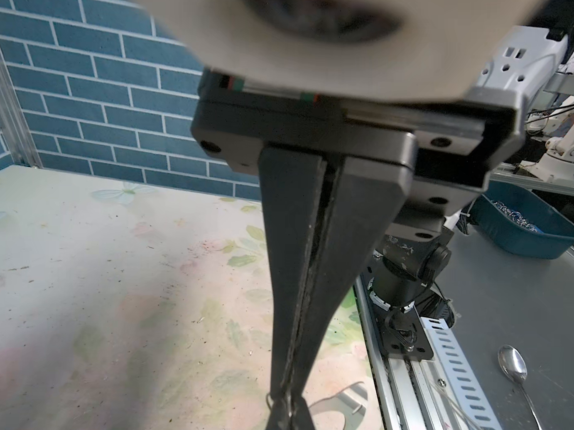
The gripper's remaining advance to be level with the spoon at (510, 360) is 202 millimeters.
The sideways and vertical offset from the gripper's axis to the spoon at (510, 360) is 294 millimeters to the right and 210 millimeters down.
